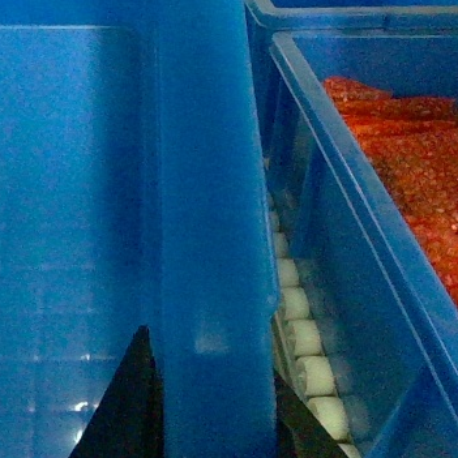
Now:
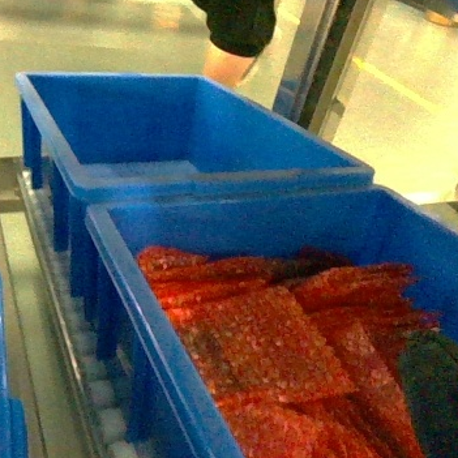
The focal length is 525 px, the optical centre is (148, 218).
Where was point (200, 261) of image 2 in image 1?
[383, 97]
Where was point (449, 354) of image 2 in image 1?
on the gripper
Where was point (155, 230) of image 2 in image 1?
[341, 61]
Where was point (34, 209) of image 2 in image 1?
hidden
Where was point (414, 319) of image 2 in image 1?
out of view
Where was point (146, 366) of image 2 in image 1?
[319, 179]
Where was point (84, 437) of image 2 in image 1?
hidden
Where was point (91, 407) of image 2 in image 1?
hidden
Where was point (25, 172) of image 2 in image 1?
hidden
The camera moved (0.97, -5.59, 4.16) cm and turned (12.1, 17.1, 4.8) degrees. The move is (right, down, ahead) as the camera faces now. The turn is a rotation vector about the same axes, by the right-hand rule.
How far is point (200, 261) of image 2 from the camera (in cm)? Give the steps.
Match in image 1: (383, 97)
Lens distortion: small
With the camera's turn undone = (383, 97) rotated by (-12.1, -17.1, -4.8) degrees = (203, 204)
Parallax in y = 204 - 261 = -57 px
Pixels from centre = 204 - 218 = -14 px
Depth = (focal length · move down - pixels from centre · move ahead) / parallax = (525 · (-5.59) - (-14) · 4.16) / (-57) = (-2934.75 - (-58.24)) / (-57) = -2876.51 / (-57) = 50.5 cm
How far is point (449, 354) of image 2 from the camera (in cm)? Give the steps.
Match in image 1: it moves with the camera, so can't triangulate
Depth by eye ≈ 9.0 cm
